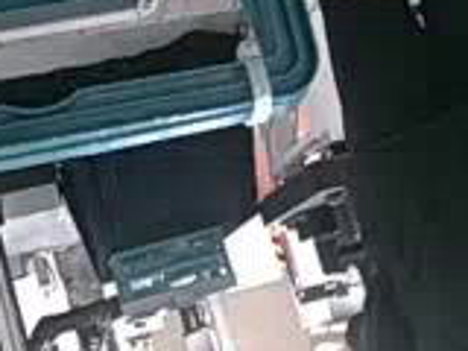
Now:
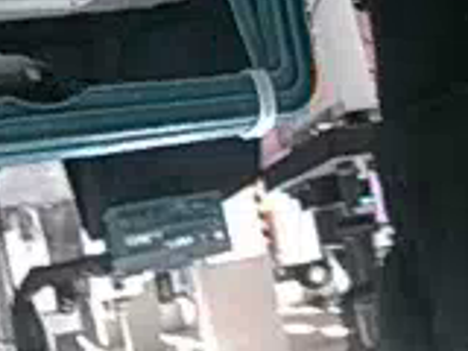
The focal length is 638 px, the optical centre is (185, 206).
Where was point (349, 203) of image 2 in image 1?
[346, 230]
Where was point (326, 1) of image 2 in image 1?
hidden
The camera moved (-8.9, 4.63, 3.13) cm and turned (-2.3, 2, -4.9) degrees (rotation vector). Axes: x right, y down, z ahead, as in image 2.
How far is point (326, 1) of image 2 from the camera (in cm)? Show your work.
In image 1: hidden, so can't triangulate
Depth ~ 195.1 cm
